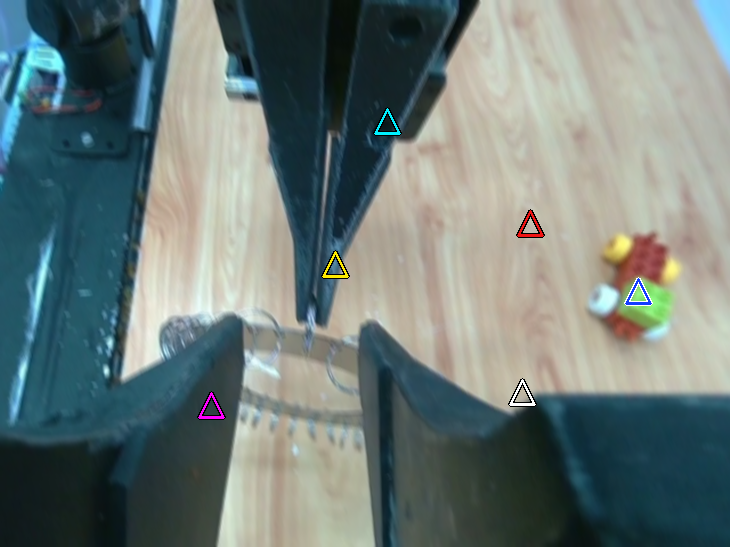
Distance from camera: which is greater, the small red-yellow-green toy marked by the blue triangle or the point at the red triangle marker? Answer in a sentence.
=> The point at the red triangle marker, it's more distant.
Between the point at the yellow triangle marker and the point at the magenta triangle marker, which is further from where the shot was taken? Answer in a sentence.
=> The point at the yellow triangle marker is the farther one.
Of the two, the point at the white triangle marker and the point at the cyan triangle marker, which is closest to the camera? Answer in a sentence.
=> I'd say the point at the cyan triangle marker.
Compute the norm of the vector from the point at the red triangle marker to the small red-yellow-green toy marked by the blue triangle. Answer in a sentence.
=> The distance is about 116 millimeters.
